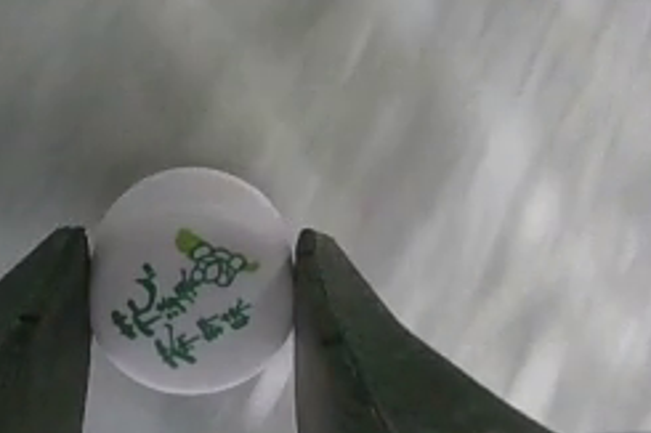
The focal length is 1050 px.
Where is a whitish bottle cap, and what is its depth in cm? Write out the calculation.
Position in the image: (192, 298)
Endpoints: (191, 168), (191, 391)
Apparent size = 391 − 168 = 223 px
Physical size ≈ 3.1 cm
Depth = focal length × physical size ÷ apparent size = 1050 × 3.1 ÷ 223 = 14.6 cm
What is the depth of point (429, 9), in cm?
15.5
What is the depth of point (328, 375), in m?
0.099
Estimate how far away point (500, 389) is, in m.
0.188
